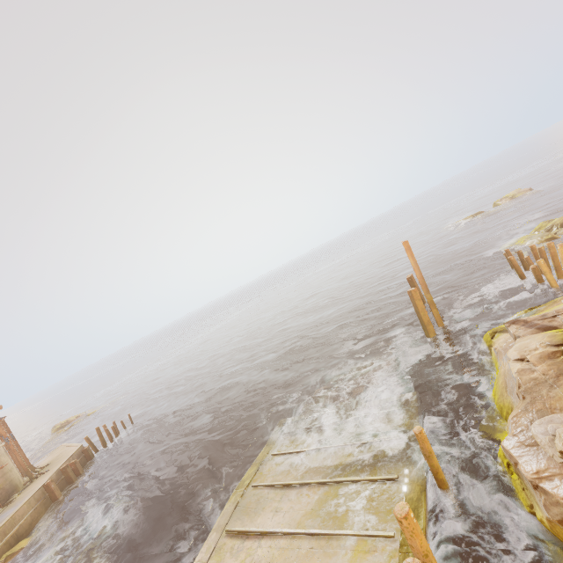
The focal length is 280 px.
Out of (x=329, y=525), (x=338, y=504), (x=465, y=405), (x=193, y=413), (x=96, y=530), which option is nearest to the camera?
(x=329, y=525)

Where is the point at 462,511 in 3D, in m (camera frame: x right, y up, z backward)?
(4.81, -6.12, -7.48)

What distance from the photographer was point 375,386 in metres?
13.8

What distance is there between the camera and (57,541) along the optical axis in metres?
14.6

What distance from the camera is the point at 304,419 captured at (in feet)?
45.2

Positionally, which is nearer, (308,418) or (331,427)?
(331,427)

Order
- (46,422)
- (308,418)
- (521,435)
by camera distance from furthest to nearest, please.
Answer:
(46,422), (308,418), (521,435)

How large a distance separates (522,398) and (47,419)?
103 meters

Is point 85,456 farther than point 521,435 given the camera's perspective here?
Yes

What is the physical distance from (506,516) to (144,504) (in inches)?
614

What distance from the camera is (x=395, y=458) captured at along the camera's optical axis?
895 centimetres

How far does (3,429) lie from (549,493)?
96.8ft

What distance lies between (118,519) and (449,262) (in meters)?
33.1

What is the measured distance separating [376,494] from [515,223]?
35.5 meters

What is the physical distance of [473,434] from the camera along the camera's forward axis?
9.46 metres

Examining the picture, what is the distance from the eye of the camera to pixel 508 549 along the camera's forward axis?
6305 mm

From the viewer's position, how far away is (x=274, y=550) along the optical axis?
786 centimetres

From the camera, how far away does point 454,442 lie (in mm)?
9531

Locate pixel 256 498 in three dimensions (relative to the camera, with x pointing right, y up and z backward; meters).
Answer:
(-0.91, -7.83, -10.16)

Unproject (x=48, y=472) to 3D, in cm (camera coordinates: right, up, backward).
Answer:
(-1670, -1373, -2020)

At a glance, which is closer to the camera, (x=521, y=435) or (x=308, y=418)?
(x=521, y=435)

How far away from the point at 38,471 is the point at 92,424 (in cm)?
2167

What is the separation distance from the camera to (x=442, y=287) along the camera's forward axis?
23781 mm
